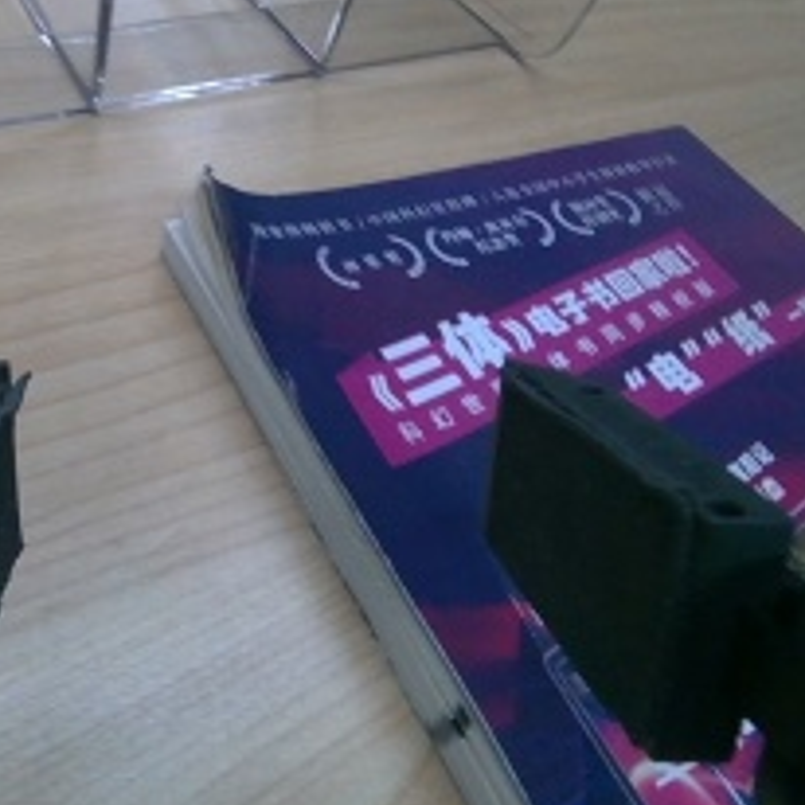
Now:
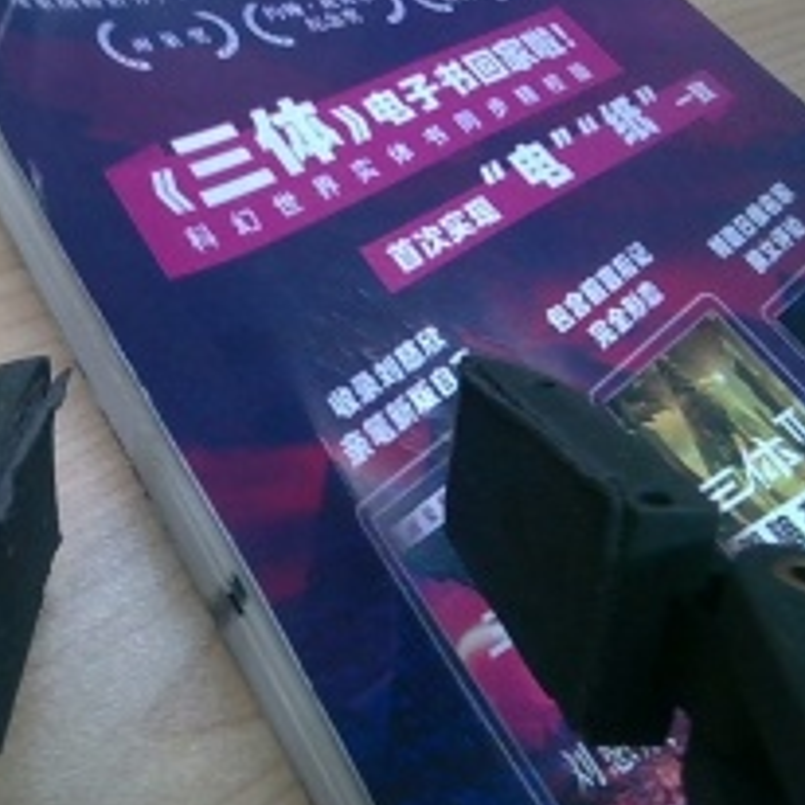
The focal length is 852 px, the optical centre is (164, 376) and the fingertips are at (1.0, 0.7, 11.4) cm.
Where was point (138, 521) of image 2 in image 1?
[365, 658]
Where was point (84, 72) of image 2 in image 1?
[310, 290]
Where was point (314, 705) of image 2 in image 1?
out of view
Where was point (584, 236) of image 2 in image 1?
[714, 436]
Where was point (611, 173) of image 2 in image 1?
[735, 381]
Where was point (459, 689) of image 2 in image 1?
out of view
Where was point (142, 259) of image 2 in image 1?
[370, 449]
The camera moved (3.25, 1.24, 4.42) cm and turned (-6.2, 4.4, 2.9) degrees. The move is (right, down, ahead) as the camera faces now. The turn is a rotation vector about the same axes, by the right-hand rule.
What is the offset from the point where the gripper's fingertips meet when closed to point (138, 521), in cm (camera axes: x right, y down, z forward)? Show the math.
In image 1: (365, 658)
Lens distortion: small
Without the rotation = (365, 658) rotated by (6.2, -4.4, -2.9) degrees = (303, 547)
Disparity in x = 303 - 138 = 165 px
Pixels from centre = 303 - 164 = 139 px
Depth = (focal length * move right - pixels from centre * move ahead) / disparity = (852 * 3.25 - 139 * 4.42) / 165 = (2769 - 614.38) / 165 = 2154.62 / 165 = 13.1 cm
Right of the camera = (x - centre x) * depth / focal length = (138 - 164) * 13.1 / 852 = -0.4 cm
Down from the camera = (y - centre y) * depth / focal length = (521 - 376) * 13.1 / 852 = 2.2 cm
From the fingertips = (right, down, depth) - fingertips = (-0.4, 2.2, 13.1) - (1.0, 0.7, 11.4) = (-1.4, 1.5, 1.7) cm
Would the fingertips close on that exact spot? no
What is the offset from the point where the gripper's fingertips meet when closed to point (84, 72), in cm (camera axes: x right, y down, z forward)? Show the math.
In image 1: (310, 290)
Lens distortion: small
Without the rotation = (310, 290) rotated by (6.2, -4.4, -2.9) degrees = (238, 191)
Disparity in x = 238 - 84 = 154 px
Pixels from centre = 238 - 164 = 74 px
Depth = (focal length * move right - pixels from centre * move ahead) / disparity = (852 * 3.25 - 74 * 4.42) / 154 = (2769 - 327.08) / 154 = 2441.92 / 154 = 15.9 cm
Right of the camera = (x - centre x) * depth / focal length = (84 - 164) * 15.9 / 852 = -1.5 cm
Down from the camera = (y - centre y) * depth / focal length = (72 - 376) * 15.9 / 852 = -5.7 cm
From the fingertips = (right, down, depth) - fingertips = (-1.5, -5.7, 15.9) - (1.0, 0.7, 11.4) = (-2.5, -6.4, 4.5) cm
Would the fingertips close on that exact spot? no
